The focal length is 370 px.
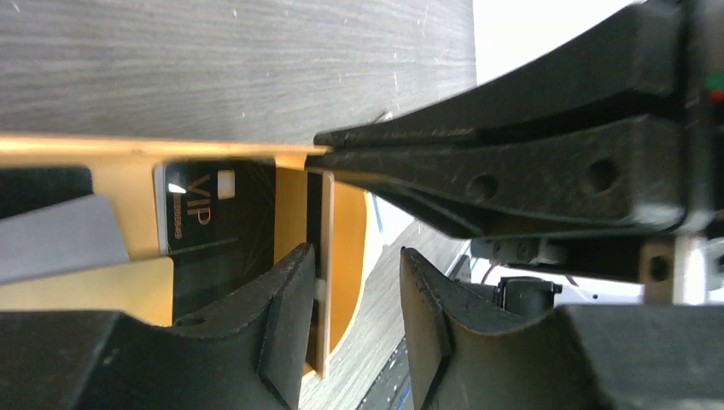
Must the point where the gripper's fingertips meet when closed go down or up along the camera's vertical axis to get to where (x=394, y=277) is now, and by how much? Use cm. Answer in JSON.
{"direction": "down", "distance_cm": 5.4}

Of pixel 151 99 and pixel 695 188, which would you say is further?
pixel 151 99

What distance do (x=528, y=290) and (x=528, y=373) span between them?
1.520 feet

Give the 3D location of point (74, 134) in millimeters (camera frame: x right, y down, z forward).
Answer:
(-104, -26, 132)

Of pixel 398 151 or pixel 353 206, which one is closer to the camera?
pixel 398 151

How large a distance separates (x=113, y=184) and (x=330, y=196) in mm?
80

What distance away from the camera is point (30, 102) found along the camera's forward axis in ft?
0.398

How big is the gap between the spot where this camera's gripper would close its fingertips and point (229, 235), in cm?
6.4

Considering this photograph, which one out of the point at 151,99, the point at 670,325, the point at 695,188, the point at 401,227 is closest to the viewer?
the point at 670,325

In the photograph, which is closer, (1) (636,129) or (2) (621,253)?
(1) (636,129)

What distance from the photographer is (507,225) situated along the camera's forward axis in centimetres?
12.8

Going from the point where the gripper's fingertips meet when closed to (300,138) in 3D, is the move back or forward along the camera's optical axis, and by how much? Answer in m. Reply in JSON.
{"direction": "forward", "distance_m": 0.095}

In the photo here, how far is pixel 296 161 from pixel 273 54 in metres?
0.095

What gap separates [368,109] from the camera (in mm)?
325

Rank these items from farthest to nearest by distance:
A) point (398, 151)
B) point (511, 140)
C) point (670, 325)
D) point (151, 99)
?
point (151, 99) → point (398, 151) → point (511, 140) → point (670, 325)

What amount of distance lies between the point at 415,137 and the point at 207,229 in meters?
0.101

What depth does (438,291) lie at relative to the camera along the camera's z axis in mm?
92

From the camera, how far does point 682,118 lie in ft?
0.256

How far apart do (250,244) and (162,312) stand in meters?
0.048

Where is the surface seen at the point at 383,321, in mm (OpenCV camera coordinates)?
(21, 111, 358)

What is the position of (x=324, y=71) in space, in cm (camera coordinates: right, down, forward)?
(-2.7, -9.8, 26.6)

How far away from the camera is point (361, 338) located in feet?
1.052

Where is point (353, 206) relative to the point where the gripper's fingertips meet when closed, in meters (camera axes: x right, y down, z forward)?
(-0.002, -0.018, 0.037)

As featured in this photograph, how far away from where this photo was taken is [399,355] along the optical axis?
0.394 m

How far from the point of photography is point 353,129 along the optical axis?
0.145 meters

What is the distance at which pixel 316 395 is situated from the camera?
0.872 feet

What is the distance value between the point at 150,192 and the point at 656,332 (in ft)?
0.521
